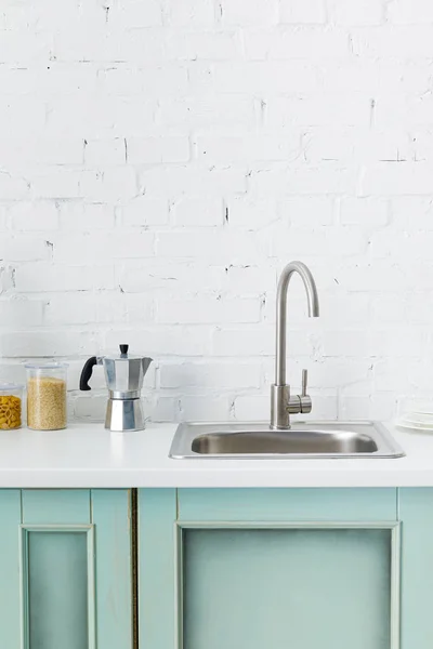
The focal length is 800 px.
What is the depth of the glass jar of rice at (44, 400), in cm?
201.8
